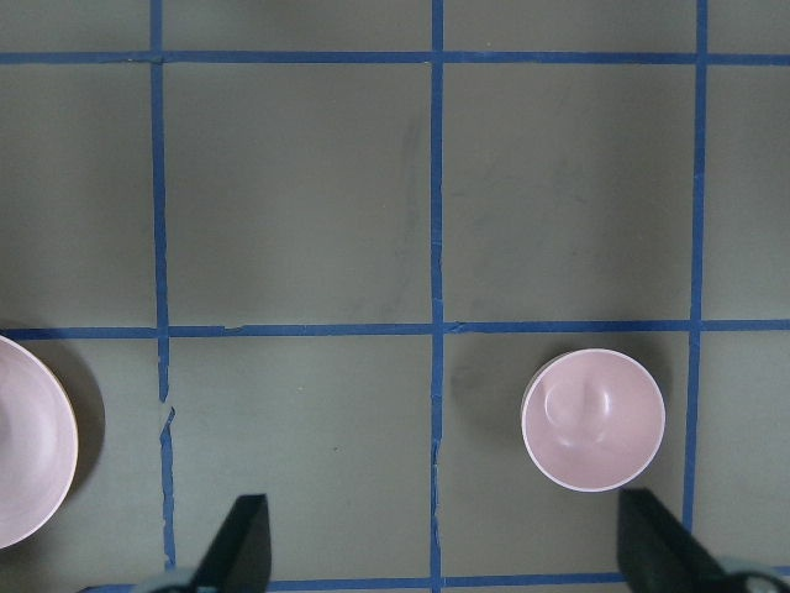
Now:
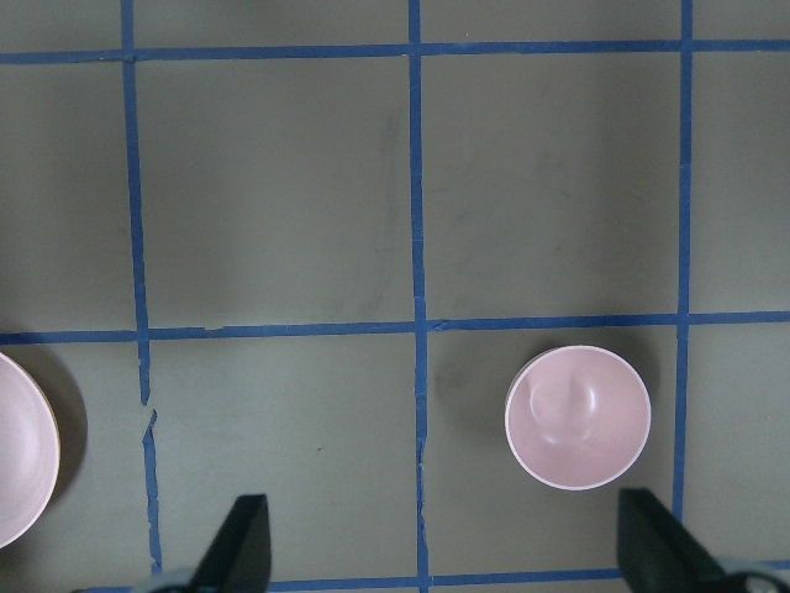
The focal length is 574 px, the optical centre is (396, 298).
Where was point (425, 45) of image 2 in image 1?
[447, 53]
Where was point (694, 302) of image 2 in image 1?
[706, 309]
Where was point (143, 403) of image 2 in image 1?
[162, 400]
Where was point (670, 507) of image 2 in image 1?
[680, 509]
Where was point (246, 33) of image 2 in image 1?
[272, 38]
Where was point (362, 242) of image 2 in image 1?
[382, 244]
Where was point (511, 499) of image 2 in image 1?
[524, 501]
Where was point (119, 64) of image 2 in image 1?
[146, 66]
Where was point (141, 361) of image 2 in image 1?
[160, 358]
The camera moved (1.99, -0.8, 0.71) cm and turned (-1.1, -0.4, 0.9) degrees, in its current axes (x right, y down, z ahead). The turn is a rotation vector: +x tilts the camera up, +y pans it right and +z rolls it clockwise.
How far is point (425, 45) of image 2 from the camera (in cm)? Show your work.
In image 1: (447, 53)
Lens distortion: small
Corrected for the turn = (447, 53) rotated by (1.1, 0.4, -0.9) degrees = (448, 39)
Shift in x = 448 - 425 = 23 px
Pixels from centre = 448 - 396 = 52 px
Depth = (focal length * move right - pixels from centre * move ahead) / shift = (574 * 1.99 - 52 * 0.71) / 23 = (1142.26 - 36.92) / 23 = 1105.34 / 23 = 48.1 cm
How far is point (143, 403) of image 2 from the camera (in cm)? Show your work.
In image 1: (162, 400)
Lens distortion: small
Corrected for the turn = (162, 400) rotated by (1.1, 0.4, -0.9) degrees = (169, 392)
Shift in x = 169 - 143 = 26 px
Pixels from centre = 169 - 396 = -227 px
Depth = (focal length * move right - pixels from centre * move ahead) / shift = (574 * 1.99 - (-227) * 0.71) / 26 = (1142.26 - (-161.17)) / 26 = 1303.43 / 26 = 50.1 cm
